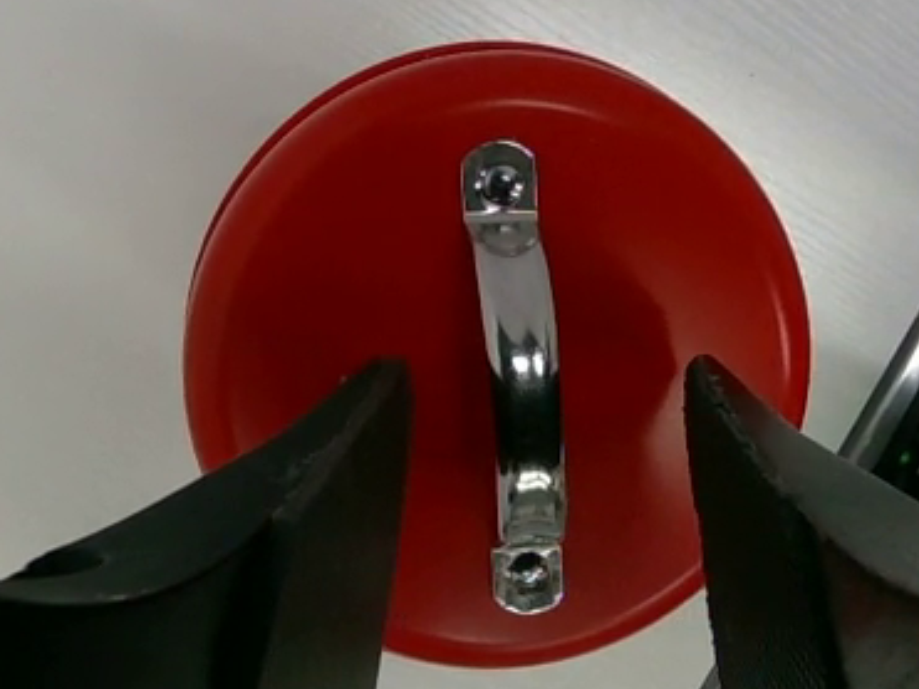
Input: What lateral offset do the fingertips have to make up to be aligned with the small metal handle at column 501, row 169 in millimeters? Roughly is fine.
Output: left by 6 millimetres
Input: what depth is the small metal handle at column 501, row 169 at
Answer in millimeters. Roughly is fine.
Output: approximately 149 millimetres
